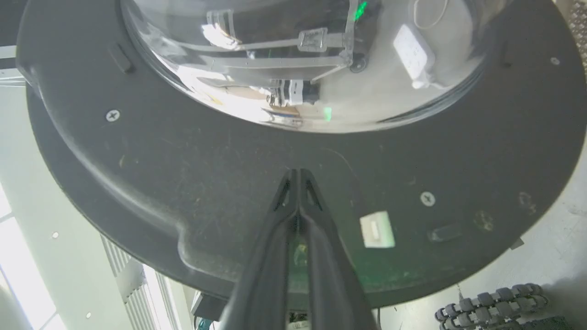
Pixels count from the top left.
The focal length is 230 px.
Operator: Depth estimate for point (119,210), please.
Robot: 0.117m
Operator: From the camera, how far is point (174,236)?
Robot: 0.116m
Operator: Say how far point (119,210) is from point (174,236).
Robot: 0.033m
